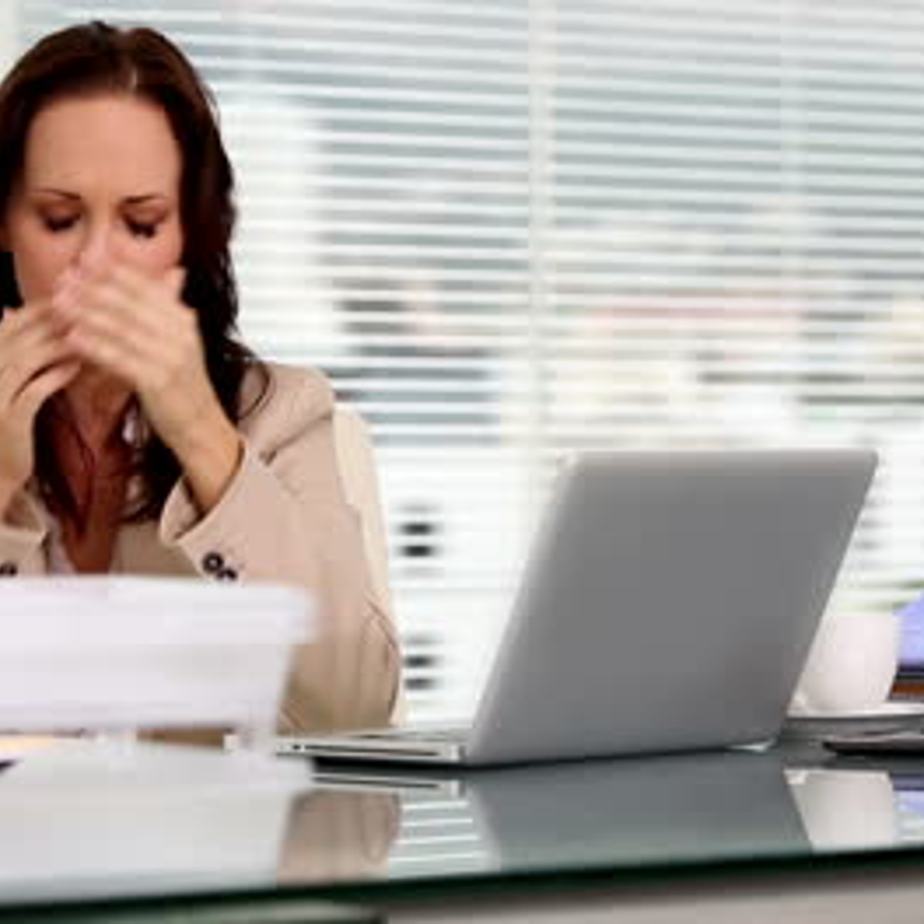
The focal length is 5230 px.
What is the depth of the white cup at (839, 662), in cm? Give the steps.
Opposite edges: (804, 664), (898, 664)
True span ≈ 7.0 cm
Apparent span = 898 - 804 = 94 px
Distance = focal length · true span / apparent span = 5230 · 7.0 / 94 = 389.5 cm
